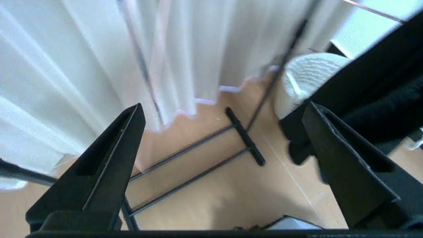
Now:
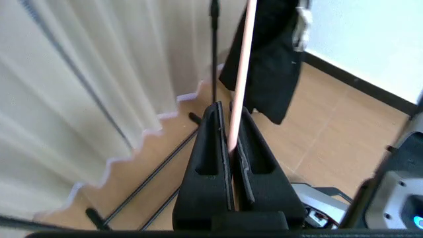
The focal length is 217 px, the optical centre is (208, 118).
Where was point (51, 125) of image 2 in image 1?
[100, 88]
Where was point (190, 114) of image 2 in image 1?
[227, 108]
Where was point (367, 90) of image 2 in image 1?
out of view
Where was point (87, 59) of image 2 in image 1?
[151, 37]
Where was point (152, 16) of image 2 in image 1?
[227, 8]
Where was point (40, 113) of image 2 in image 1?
[94, 75]
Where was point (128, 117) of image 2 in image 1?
[169, 96]
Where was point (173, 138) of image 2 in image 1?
[203, 126]
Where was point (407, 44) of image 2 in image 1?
out of view
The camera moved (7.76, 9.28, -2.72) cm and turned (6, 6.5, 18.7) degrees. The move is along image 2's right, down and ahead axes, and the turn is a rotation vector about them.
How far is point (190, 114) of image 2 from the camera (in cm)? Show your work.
In image 1: (227, 108)
Lens distortion: small
Corrected for the turn = (227, 108) rotated by (-6, -6.5, -18.7) degrees = (202, 129)
Disparity in y = 129 - 114 = 15 px
Pixels from centre = 129 - 118 = 11 px
Depth = (focal length × move down - pixels from centre × move ahead) / disparity = (217 × 9.28 - 11 × (-2.72)) / 15 = (2013.76 - (-29.92)) / 15 = 2043.68 / 15 = 136.2 cm
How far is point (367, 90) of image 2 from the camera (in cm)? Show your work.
In image 1: out of view, so can't triangulate
Depth by eye ≈ 142.8 cm
